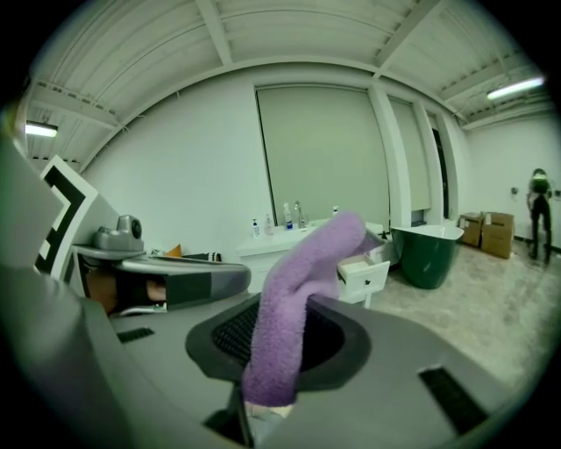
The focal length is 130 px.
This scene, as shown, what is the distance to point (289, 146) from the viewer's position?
1310 millimetres

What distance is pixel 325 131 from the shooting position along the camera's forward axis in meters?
1.297

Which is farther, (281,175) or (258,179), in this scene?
(281,175)

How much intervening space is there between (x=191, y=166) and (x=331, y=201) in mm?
1562

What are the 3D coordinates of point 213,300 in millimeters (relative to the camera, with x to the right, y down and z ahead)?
(-53, 58, 88)

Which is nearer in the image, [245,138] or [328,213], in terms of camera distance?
[245,138]

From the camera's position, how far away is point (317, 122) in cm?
127.3

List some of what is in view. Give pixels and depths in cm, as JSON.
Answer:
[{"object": "upright purple fleecy cloth", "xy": [302, 271], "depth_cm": 8.4}]

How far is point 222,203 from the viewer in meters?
1.212

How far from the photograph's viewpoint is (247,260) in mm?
816

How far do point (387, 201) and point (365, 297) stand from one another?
50.82 inches

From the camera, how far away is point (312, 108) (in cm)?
123.8

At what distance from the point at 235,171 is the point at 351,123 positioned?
151.7 centimetres

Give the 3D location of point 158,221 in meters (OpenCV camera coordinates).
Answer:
(-1.438, -0.053, 1.208)

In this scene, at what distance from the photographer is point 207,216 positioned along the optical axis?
1226 mm

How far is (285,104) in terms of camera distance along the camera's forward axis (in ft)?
3.994

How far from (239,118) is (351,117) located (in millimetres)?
1330

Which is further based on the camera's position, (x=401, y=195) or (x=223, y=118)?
(x=401, y=195)
